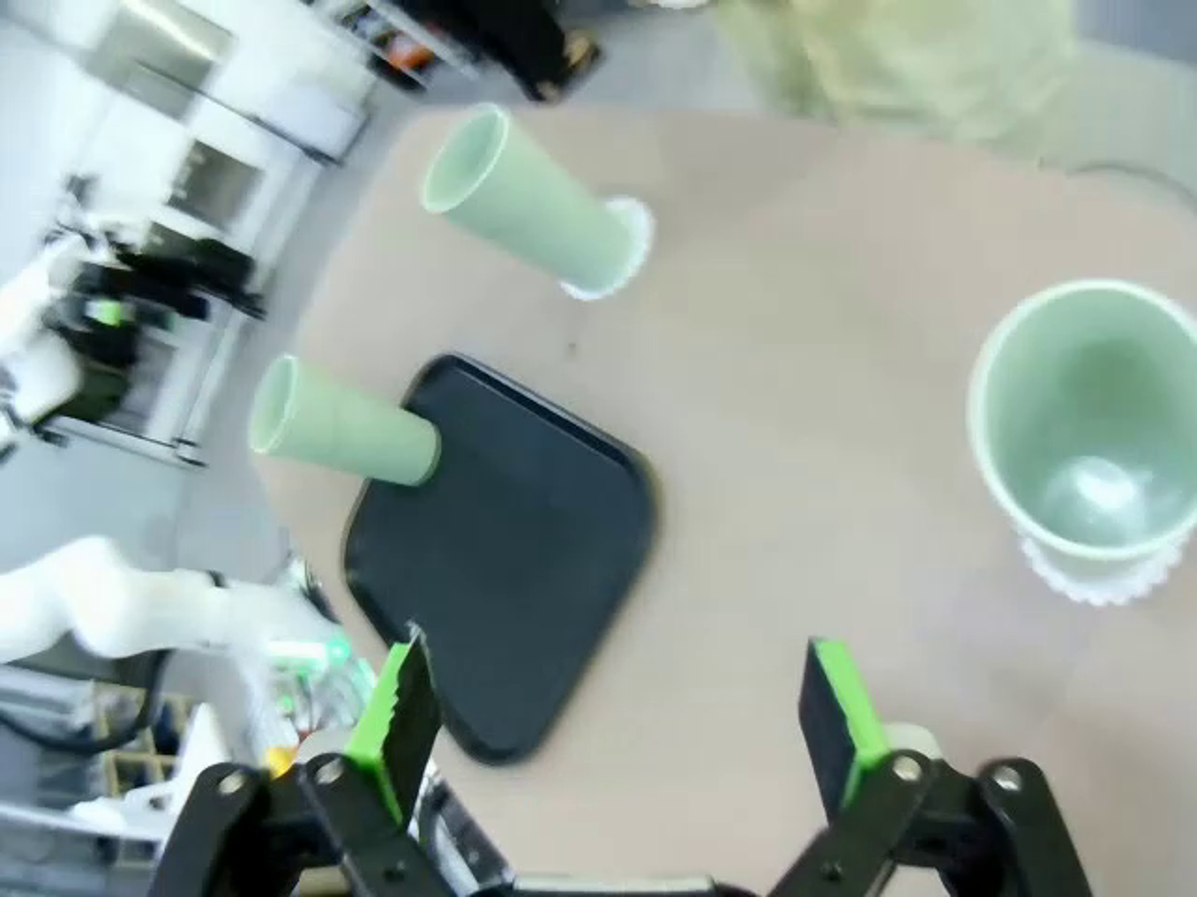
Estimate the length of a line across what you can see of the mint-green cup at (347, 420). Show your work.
Actual span ≈ 6.9 cm
Edges: (337, 467), (355, 388)
Apparent span = √((355 - 337)² + (467 - 388)²) = 81 px
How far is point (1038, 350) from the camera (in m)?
0.198
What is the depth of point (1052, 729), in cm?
26.5
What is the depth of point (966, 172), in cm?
36.2
